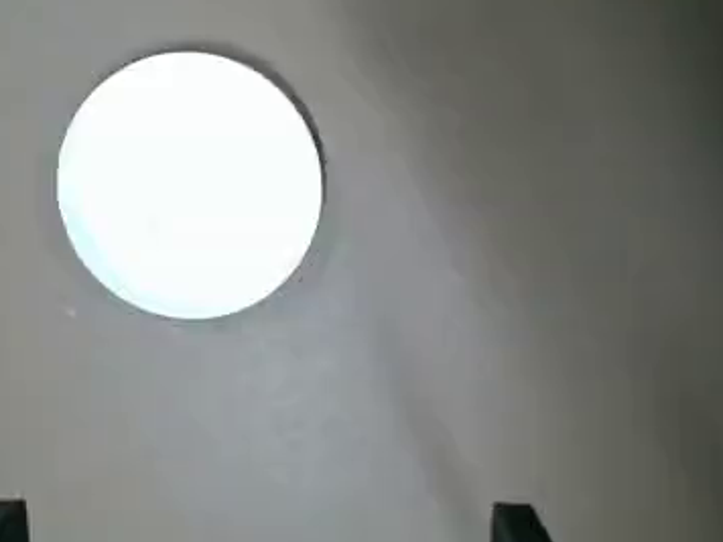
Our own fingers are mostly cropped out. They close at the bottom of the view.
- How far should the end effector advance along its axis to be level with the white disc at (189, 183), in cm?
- Approx. 41.3 centimetres
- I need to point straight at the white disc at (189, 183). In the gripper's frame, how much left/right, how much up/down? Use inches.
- Left by 3.2 inches and up by 2.1 inches
